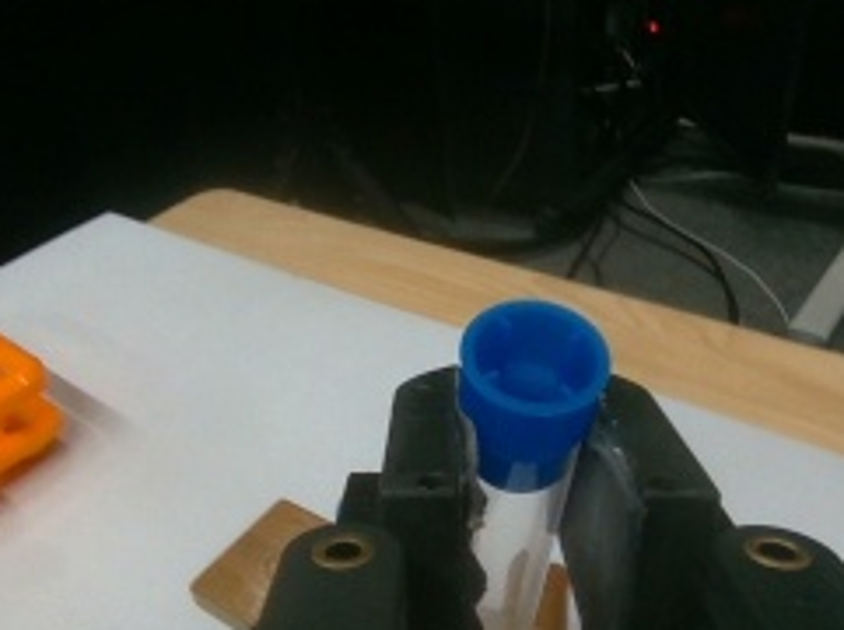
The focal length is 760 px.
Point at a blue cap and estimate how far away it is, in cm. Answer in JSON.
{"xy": [537, 358], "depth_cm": 7.9}
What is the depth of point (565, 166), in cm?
157.9
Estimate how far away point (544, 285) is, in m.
0.477
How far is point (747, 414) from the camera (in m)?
0.370
